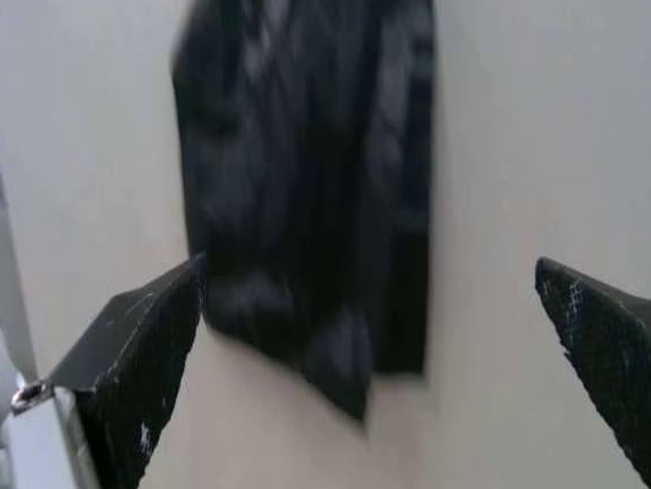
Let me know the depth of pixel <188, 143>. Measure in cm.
Approx. 44.7 cm.
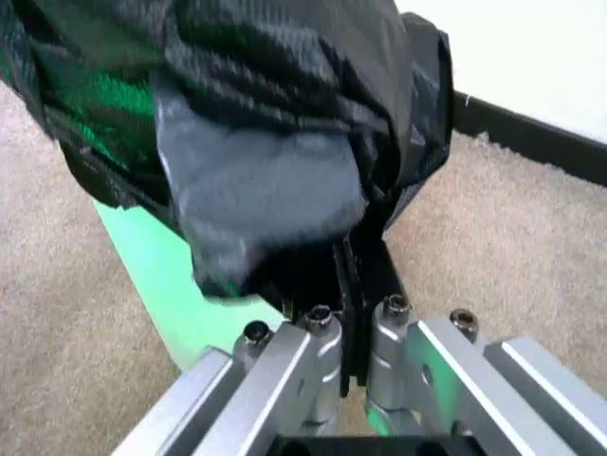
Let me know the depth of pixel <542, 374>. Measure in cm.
Approx. 6.7 cm.
